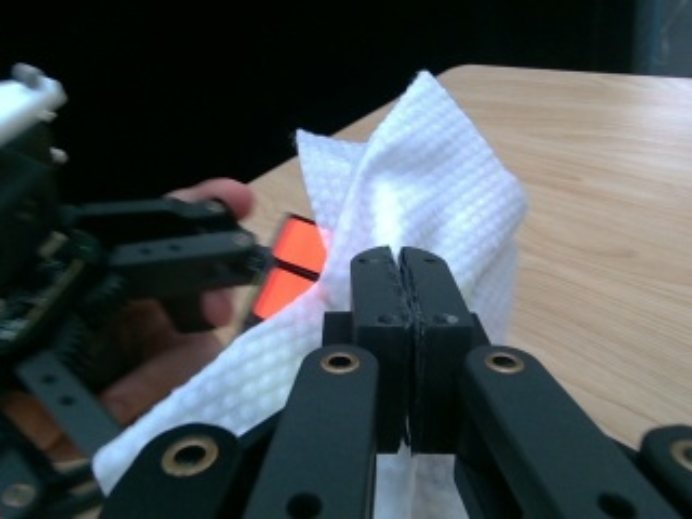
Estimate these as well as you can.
> Okay, the wipe @ (x=418, y=204) versus point (x=461, y=29): which one's closer to the camera?
wipe @ (x=418, y=204)
> What's the camera's distance to the cube @ (x=290, y=277) in cm? Round it.
16
> Find the distance between point (x=593, y=42) and the cube @ (x=290, y=277). In cm, please. Round it.
137
> farther from camera: point (x=593, y=42) or point (x=52, y=314)?
point (x=593, y=42)
> Say which is nearer to the lens: point (x=675, y=251) or point (x=193, y=368).
point (x=193, y=368)
